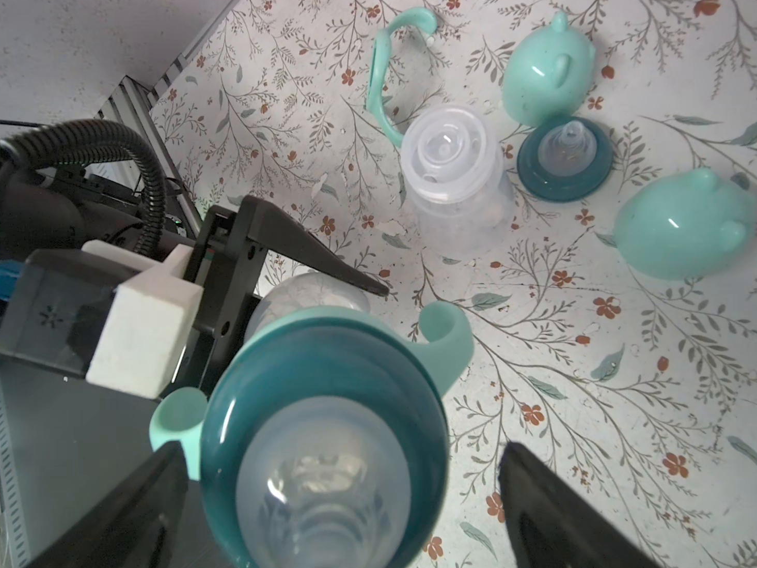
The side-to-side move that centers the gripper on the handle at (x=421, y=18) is 8 cm to the right.
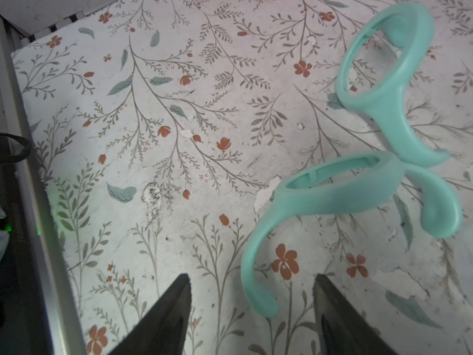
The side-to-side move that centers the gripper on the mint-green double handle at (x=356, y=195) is 4 cm to the right.
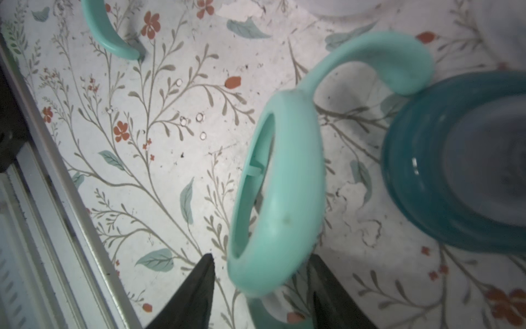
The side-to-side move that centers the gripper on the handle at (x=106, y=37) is 10 cm to the left.
